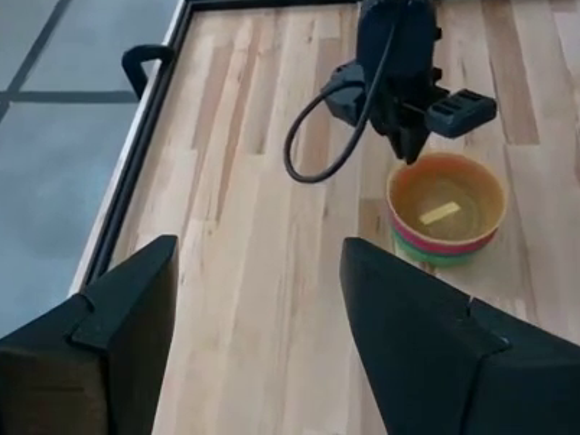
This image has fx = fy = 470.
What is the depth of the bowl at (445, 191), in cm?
54.1
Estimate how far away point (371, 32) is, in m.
0.40
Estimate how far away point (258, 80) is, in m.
0.78
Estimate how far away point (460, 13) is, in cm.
77.4
